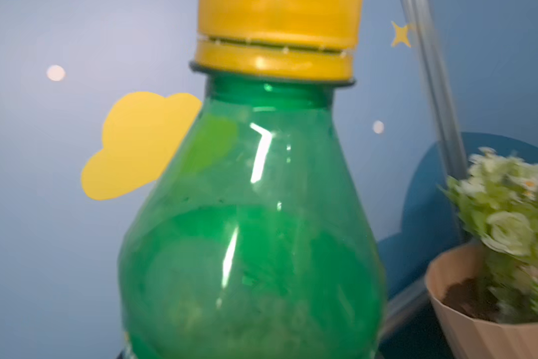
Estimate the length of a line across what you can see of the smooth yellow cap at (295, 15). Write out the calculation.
Actual size: about 3.2 cm
Edges: (199, 5), (358, 23)
Apparent size = sqrt((358 - 199)^2 + (23 - 5)^2) = 160 px
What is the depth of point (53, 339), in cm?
46.7
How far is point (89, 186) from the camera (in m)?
0.47
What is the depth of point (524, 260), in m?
0.45
